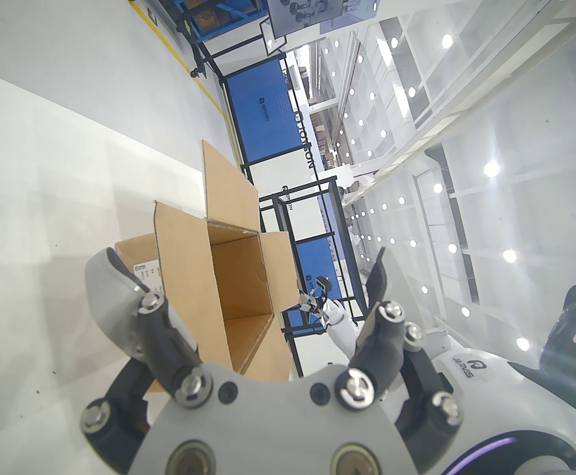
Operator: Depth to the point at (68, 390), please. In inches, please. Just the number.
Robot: 8.6
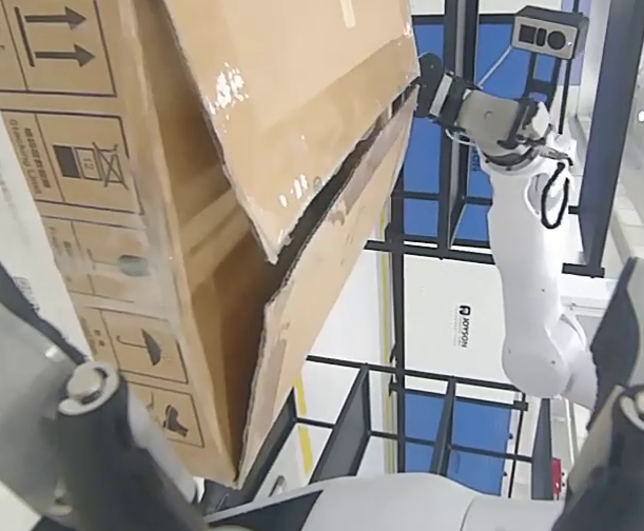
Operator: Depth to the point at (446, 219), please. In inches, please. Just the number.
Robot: 44.3
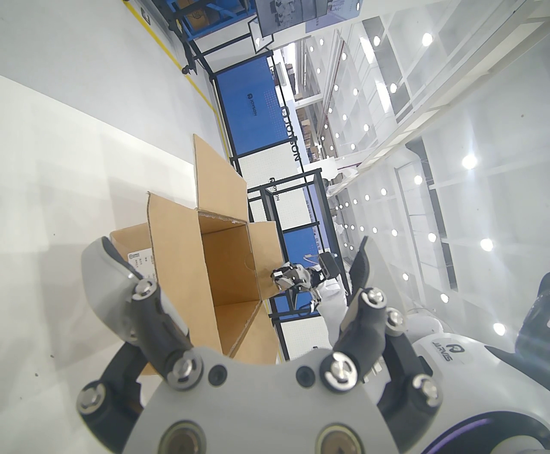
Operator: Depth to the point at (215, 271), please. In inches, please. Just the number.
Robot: 23.3
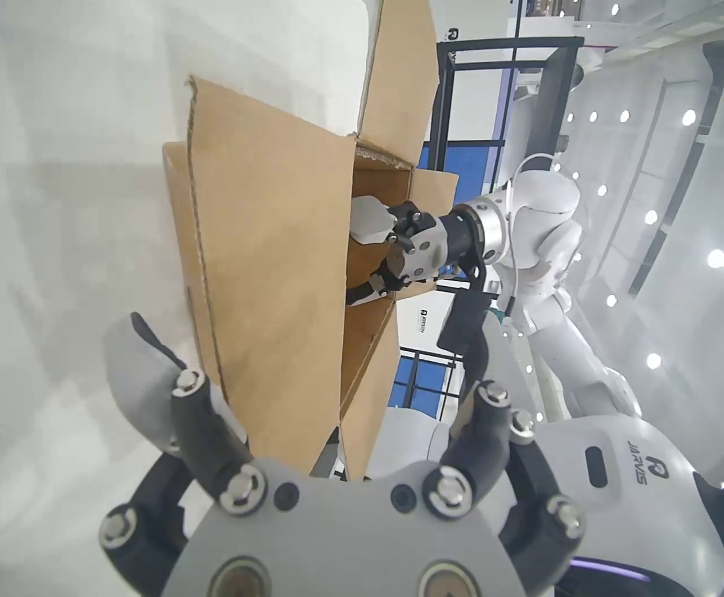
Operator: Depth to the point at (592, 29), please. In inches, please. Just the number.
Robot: 128.0
